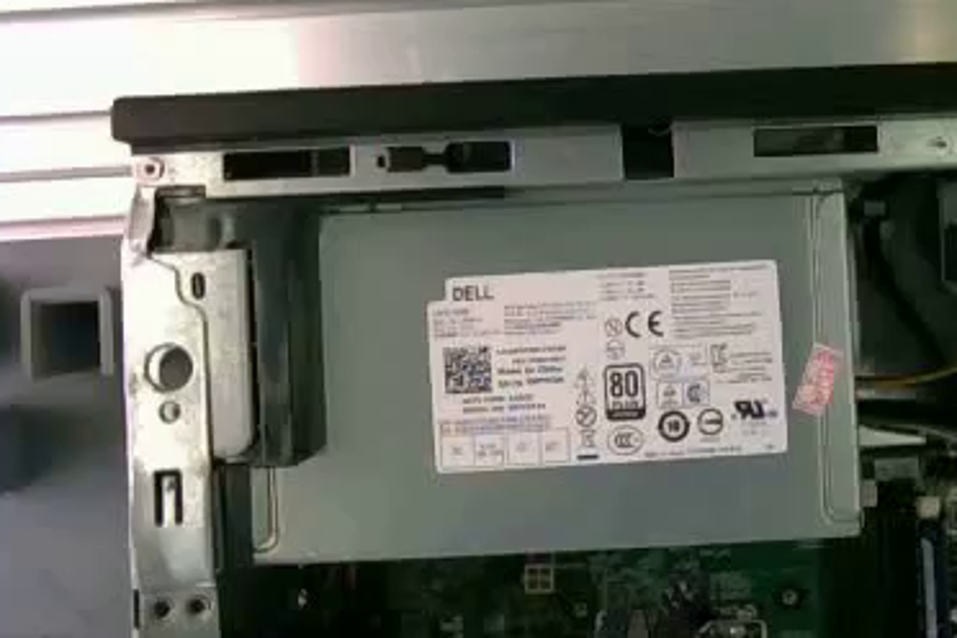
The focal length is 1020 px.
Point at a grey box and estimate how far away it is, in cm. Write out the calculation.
Location: (587, 369)
Edges: (543, 200), (559, 550)
Apparent size = sqrt((559 - 543)^2 + (550 - 200)^2) = 350 px
True size ≈ 7.6 cm
Distance = focal length * true size / apparent size = 1020 * 7.6 / 350 = 22.1 cm
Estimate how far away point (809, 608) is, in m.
0.362
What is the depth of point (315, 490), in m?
0.220
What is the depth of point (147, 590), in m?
0.206
